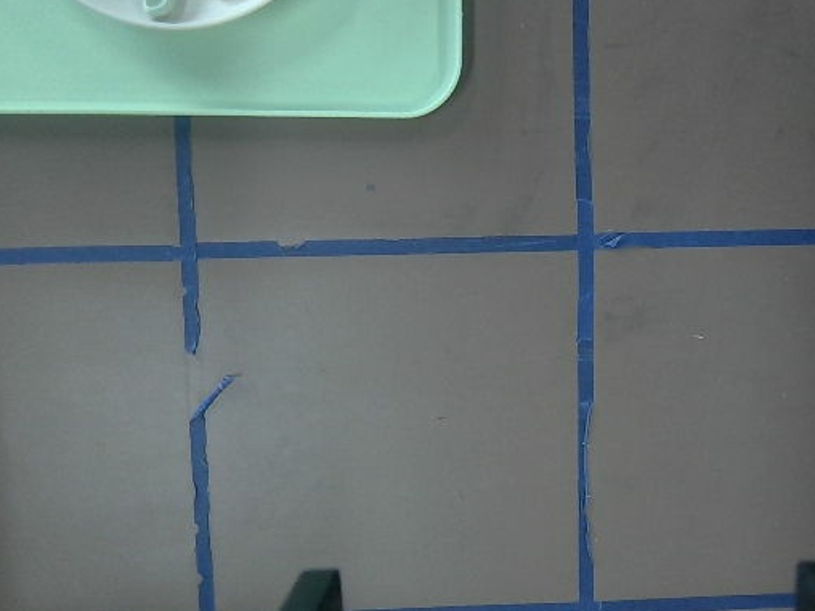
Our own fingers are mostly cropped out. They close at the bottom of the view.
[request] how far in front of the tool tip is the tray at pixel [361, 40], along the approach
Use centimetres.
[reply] About 31.1 centimetres.
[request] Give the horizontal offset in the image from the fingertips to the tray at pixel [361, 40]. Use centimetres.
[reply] Left: 10.4 centimetres.
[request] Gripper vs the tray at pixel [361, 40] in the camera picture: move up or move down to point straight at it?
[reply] Up.
